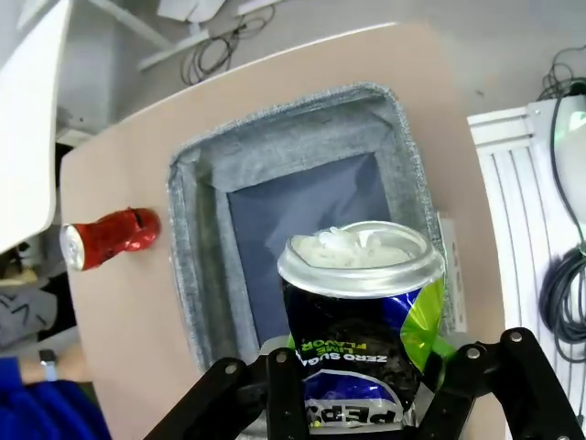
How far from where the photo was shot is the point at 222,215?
1.136 ft

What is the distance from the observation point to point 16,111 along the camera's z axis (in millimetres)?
537

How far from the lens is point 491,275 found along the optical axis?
27.6cm

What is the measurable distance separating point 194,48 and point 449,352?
1.550 metres

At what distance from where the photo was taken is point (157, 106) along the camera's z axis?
1.270 feet

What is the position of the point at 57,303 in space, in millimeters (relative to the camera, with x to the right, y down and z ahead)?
(-906, 303, 1026)

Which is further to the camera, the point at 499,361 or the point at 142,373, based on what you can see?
the point at 142,373

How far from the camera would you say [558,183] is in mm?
344

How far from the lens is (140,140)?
39.3cm

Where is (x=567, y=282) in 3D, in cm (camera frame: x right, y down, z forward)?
(37.2, 7.8, 33.5)

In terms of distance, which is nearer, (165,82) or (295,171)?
(295,171)

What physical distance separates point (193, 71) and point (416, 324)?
146.9 centimetres

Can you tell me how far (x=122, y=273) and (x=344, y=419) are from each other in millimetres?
389

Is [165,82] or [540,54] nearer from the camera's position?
[540,54]

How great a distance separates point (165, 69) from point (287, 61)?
1.278m

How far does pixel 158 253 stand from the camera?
0.376 meters

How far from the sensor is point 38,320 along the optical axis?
93.6cm
